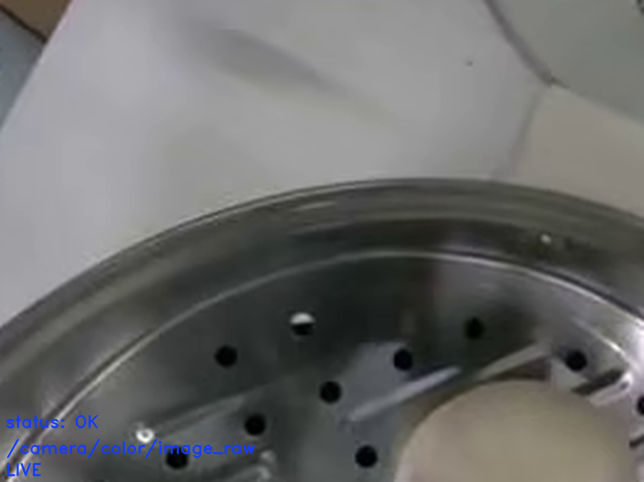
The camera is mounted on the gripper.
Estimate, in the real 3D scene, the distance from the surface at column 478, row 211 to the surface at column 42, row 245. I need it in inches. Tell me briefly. The distance is about 11 inches.
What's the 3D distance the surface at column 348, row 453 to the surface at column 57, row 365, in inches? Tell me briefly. Around 3 inches.
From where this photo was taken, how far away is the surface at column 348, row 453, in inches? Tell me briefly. Looks like 10 inches.
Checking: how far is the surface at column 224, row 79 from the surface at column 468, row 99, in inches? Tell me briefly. They're about 5 inches apart.
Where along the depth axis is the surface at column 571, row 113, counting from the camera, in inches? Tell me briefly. Around 9 inches.
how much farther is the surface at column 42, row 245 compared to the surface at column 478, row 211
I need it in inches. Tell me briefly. 9 inches.
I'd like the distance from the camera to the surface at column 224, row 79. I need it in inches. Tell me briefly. That's 17 inches.
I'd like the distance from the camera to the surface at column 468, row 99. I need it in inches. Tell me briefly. About 17 inches.
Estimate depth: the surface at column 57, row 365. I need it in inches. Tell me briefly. The depth is 9 inches.
